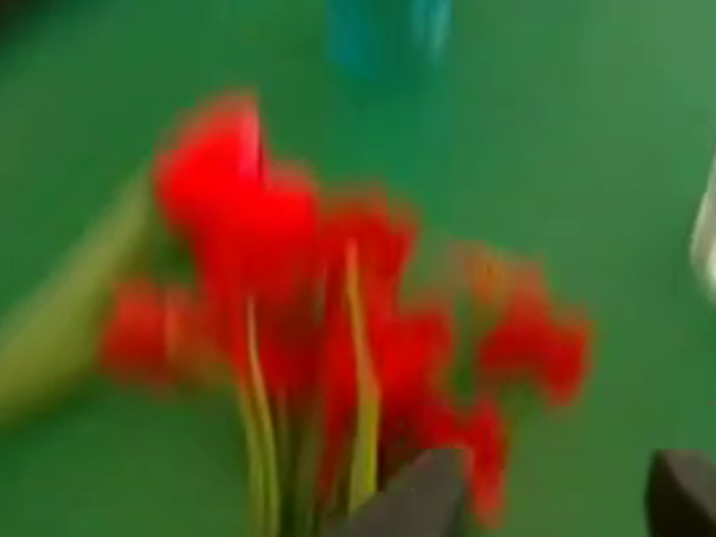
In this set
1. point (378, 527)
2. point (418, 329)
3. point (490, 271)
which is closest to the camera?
point (378, 527)

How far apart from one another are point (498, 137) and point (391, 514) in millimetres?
282

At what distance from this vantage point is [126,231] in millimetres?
314

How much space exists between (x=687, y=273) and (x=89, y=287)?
211mm

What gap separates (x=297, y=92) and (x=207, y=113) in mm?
37

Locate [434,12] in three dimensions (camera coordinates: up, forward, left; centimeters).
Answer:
(10.2, 35.4, -3.1)

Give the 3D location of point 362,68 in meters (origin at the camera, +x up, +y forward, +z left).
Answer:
(0.082, 0.366, -0.003)

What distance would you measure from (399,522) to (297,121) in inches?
11.21

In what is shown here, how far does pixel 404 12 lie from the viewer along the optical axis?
346mm

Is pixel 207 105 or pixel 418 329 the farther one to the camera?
pixel 207 105

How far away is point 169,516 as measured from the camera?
26.0 cm

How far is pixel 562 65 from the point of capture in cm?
37.3

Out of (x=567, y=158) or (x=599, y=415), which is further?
(x=567, y=158)

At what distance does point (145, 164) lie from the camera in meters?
0.34

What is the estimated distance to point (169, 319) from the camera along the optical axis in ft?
0.89

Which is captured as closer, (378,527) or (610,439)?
(378,527)

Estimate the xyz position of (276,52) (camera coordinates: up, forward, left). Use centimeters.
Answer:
(9.0, 37.6, 3.3)

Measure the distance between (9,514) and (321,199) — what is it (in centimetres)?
15.0

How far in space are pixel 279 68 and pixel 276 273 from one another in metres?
0.14

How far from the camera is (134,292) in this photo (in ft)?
0.96

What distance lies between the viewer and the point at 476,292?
11.69 inches

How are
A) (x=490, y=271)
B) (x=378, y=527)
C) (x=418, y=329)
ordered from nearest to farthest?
(x=378, y=527), (x=418, y=329), (x=490, y=271)

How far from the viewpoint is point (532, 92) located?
1.193 feet
